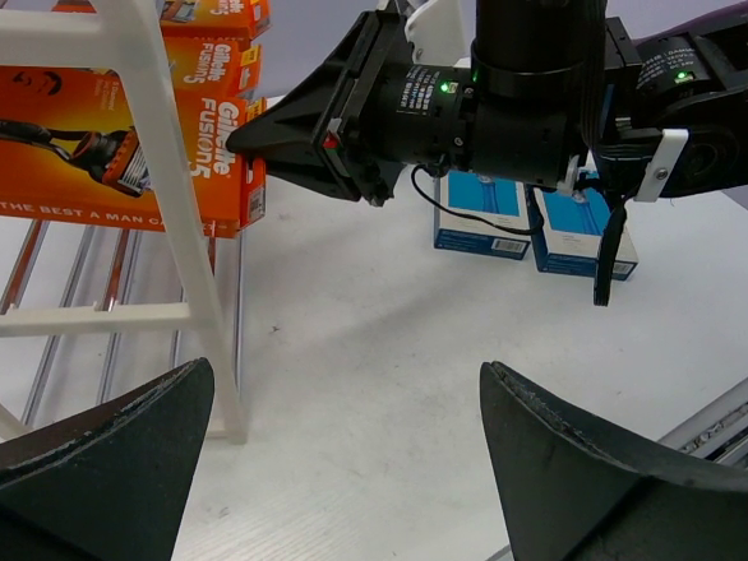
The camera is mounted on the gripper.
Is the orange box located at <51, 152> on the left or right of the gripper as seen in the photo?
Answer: I'm going with left.
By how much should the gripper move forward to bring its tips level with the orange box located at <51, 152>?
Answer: 6.9 in forward.
